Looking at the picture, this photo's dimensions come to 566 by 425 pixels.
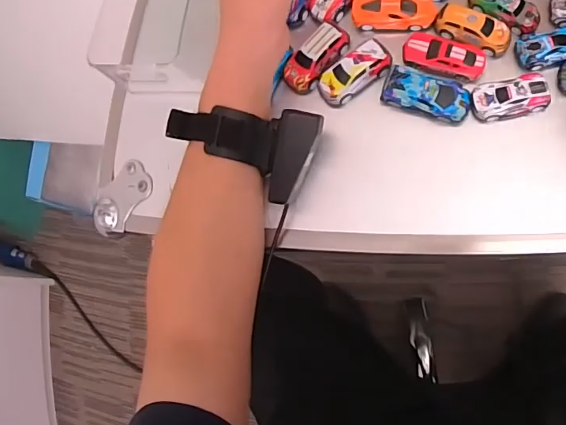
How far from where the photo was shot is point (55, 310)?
1307 millimetres

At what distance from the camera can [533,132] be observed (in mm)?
353

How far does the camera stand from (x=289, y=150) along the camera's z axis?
35.6 cm

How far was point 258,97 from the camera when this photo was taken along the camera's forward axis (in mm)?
353

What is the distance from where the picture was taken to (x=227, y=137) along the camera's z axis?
0.343 metres

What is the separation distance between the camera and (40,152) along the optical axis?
112.7cm
